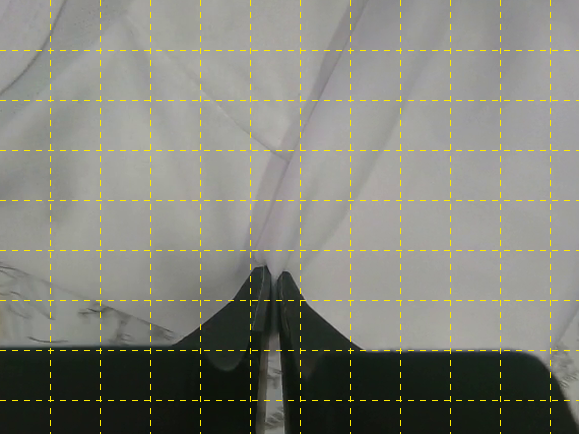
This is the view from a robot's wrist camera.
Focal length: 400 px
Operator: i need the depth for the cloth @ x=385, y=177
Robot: 17 centimetres.
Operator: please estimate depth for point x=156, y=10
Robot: 14 centimetres.
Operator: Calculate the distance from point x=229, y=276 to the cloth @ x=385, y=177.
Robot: 8 centimetres.
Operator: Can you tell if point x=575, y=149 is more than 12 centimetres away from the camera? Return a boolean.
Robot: True
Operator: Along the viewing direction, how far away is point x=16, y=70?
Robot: 13 centimetres.
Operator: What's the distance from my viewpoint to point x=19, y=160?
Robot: 13 centimetres.
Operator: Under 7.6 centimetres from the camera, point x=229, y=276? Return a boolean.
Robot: False
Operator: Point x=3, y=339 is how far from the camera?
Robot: 13 centimetres.
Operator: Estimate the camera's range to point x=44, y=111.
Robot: 13 centimetres.
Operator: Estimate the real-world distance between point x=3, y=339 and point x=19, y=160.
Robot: 6 centimetres.
